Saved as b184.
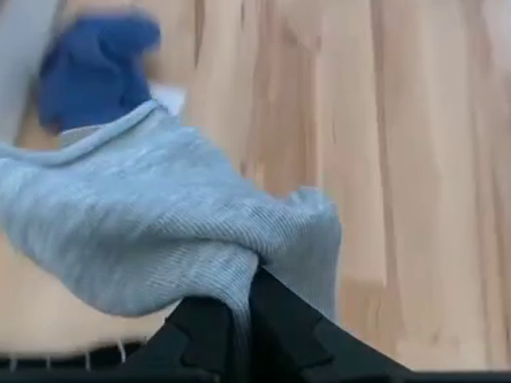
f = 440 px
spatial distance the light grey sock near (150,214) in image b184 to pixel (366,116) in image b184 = 0.33 m
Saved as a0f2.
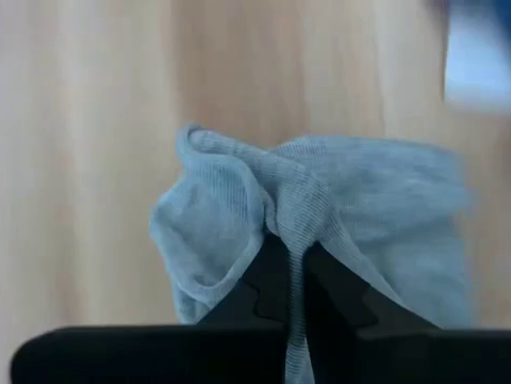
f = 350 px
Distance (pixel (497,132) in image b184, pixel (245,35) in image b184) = 0.23 m
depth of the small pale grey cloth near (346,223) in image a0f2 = 0.12 m
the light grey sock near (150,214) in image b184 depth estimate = 0.10 m
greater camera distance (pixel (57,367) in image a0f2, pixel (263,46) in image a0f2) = Pixel (263,46) in image a0f2
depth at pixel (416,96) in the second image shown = 0.13 m
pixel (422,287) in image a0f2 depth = 0.12 m
